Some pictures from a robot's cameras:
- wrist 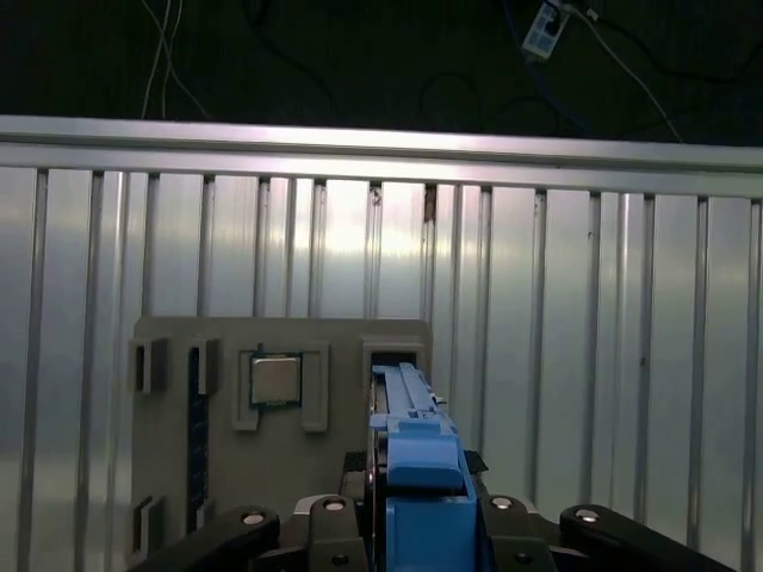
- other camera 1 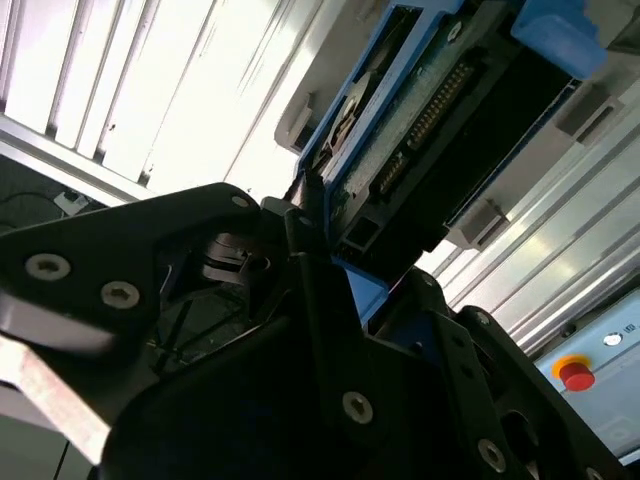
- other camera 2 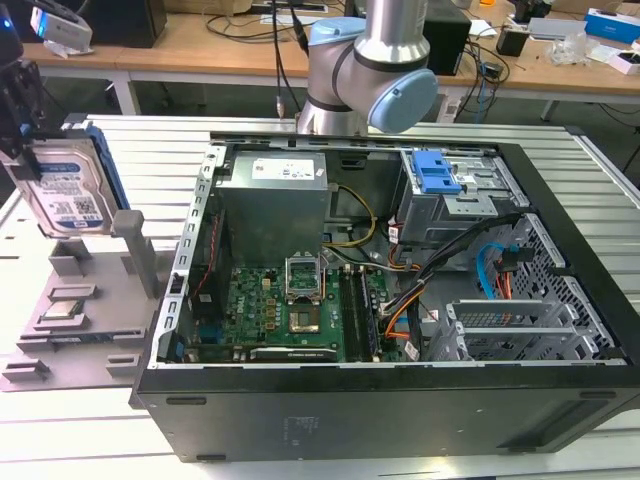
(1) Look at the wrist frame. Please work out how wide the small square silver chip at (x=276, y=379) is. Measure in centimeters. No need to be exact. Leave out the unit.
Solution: 3
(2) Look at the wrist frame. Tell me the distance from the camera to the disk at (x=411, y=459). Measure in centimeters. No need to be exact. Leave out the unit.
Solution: 12
